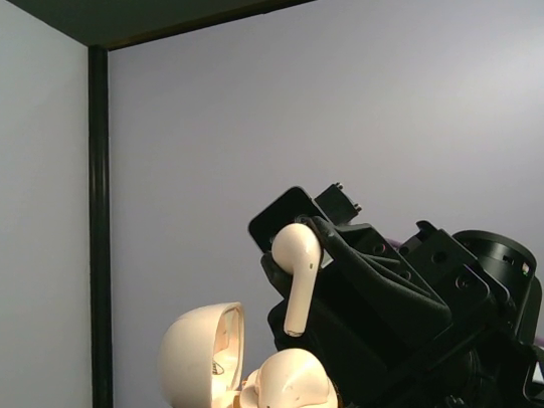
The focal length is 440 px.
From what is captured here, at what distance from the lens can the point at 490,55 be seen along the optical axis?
67.3 centimetres

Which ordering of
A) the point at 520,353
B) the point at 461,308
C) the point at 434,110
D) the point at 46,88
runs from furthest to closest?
the point at 46,88, the point at 434,110, the point at 520,353, the point at 461,308

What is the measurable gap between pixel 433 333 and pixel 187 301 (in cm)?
71.2

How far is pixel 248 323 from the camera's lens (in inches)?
30.51

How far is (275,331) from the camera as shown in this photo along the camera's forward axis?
23.3 cm

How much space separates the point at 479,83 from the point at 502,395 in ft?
1.828

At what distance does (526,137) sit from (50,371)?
88.0 cm

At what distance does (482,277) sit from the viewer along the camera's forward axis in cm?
17.8

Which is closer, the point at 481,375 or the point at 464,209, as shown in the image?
the point at 481,375

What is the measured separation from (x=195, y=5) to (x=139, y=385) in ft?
5.480

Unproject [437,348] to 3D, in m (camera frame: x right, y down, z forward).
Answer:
(0.067, 0.058, 0.171)

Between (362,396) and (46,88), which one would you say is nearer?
(362,396)

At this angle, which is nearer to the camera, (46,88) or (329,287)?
(329,287)

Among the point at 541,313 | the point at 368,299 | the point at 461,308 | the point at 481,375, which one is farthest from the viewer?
the point at 541,313

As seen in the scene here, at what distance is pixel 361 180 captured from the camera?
72.7 centimetres

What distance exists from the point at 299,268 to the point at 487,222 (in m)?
0.619

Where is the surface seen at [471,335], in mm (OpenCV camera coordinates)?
(82, 54, 175)

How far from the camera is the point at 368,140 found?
0.729 m

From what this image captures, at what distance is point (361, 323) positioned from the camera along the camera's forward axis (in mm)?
165

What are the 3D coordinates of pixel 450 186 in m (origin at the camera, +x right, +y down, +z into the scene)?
(0.280, -0.027, 0.676)

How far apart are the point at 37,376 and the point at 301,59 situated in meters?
0.718

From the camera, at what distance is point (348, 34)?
0.761m

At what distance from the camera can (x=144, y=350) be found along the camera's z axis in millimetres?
851
